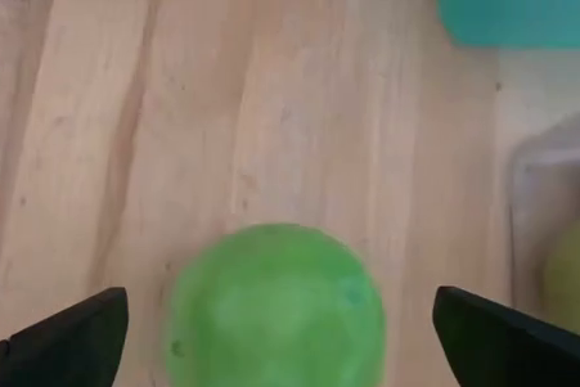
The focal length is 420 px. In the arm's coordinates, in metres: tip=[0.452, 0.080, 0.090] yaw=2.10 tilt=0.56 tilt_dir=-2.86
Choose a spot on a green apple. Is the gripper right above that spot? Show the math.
Green apple: at (277, 336)
Where the gripper would land: (271, 304)
Error right in the picture ≈ 0.002 m
Error up in the picture ≈ -0.009 m
Picture right, in the arm's axes = (cos(yaw), sin(yaw)) = (cos(2.10), sin(2.10)) = (-0.505, 0.863)
Picture up, in the arm's axes = (-sin(yaw), cos(yaw)) = (-0.863, -0.505)
Move = error right · picture right + error up · picture up = 0.002 · (-0.505, 0.863) + (-0.009) · (-0.863, -0.505) = (0.007, 0.006) m
Target = tip + move = (0.452, 0.080) + (0.007, 0.006) = (0.459, 0.086) m
Length of the move = √(0.007² + 0.006²) = 0.009 m
Lined up (within 0.02 m)? 0.009 < 0.02, so yes
